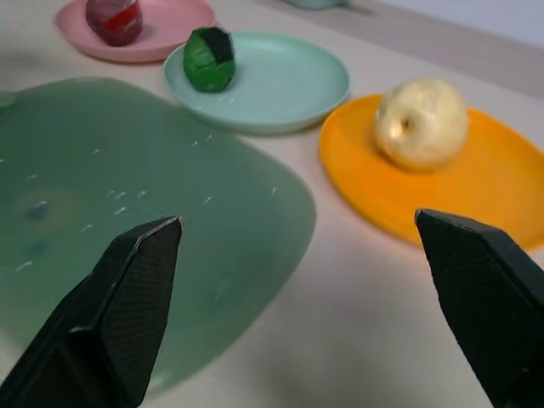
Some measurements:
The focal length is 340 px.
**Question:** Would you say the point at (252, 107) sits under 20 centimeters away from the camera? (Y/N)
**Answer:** N

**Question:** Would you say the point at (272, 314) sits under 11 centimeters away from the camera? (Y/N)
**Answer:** N

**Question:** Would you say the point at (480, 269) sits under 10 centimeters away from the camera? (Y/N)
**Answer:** Y

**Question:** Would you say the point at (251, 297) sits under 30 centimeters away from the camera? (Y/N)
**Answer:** Y

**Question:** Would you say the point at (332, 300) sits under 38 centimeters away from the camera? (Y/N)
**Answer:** Y

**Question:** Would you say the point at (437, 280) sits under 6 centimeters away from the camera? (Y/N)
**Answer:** N

